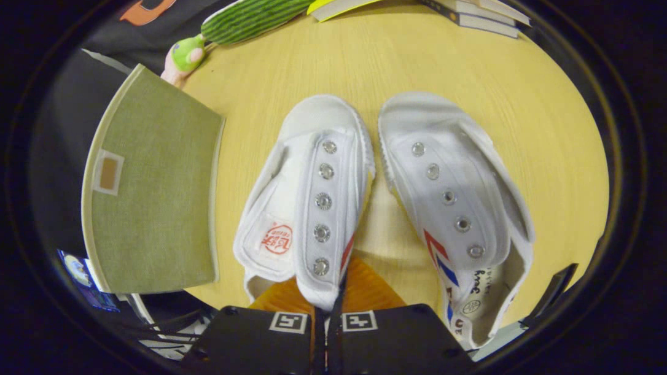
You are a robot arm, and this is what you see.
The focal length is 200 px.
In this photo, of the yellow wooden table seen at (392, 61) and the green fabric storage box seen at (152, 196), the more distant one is the yellow wooden table.
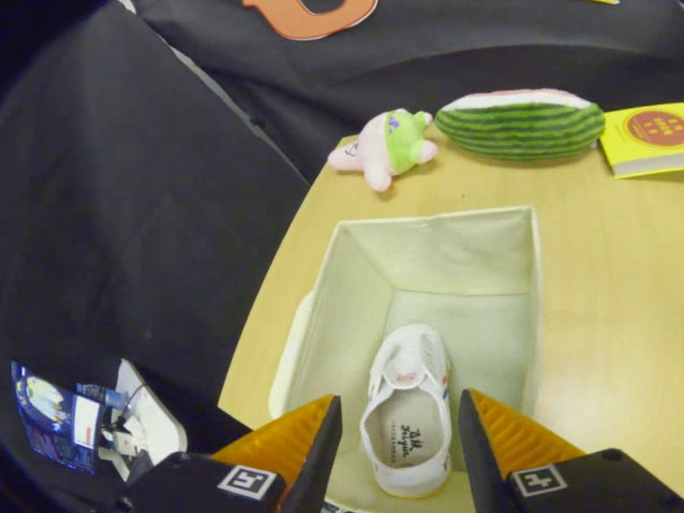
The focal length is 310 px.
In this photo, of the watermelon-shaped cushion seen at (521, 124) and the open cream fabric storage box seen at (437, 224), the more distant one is the watermelon-shaped cushion.
